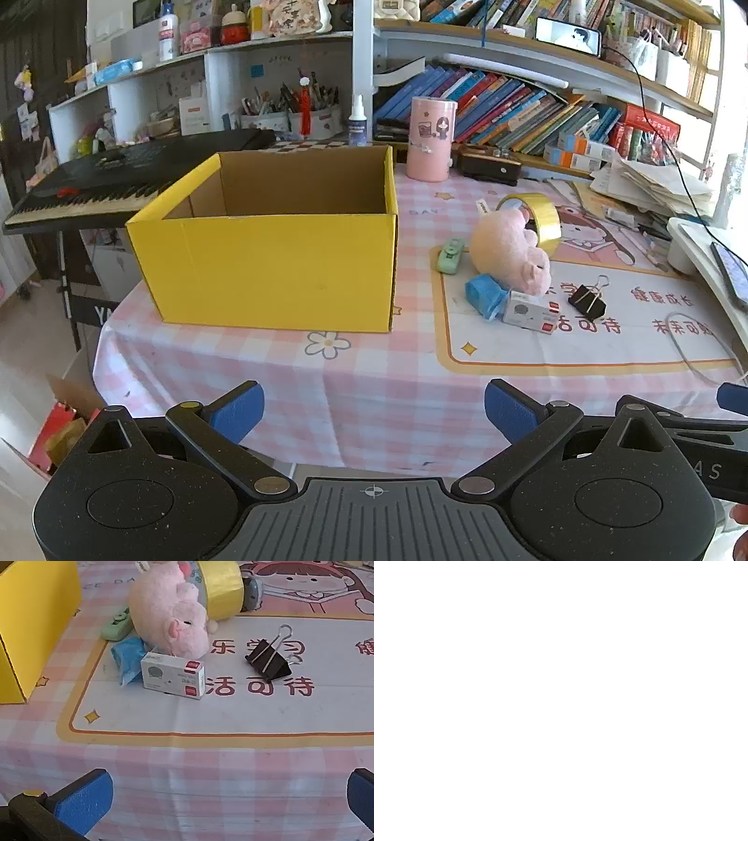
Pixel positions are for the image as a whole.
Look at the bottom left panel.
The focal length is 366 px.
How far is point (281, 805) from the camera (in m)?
0.281
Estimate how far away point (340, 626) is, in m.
0.419
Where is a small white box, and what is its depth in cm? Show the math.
Pixel: (173, 676)
Endpoints: (141, 669), (205, 682)
Size in pixels = √((205 - 141)² + (682 - 669)²) = 65 px
Real size ≈ 5.8 cm
Depth = focal length × real size / size in pixels = 366 × 5.8 / 65 = 32.7 cm
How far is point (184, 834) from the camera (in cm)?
31.8
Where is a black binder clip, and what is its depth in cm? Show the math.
Pixel: (268, 659)
Endpoints: (267, 642), (290, 674)
Size in pixels = √((290 - 267)² + (674 - 642)²) = 39 px
Real size ≈ 3.7 cm
Depth = focal length × real size / size in pixels = 366 × 3.7 / 39 = 34.7 cm
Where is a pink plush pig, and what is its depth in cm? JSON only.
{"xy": [169, 609], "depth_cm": 33.0}
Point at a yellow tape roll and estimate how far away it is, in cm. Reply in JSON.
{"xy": [217, 586], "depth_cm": 36.4}
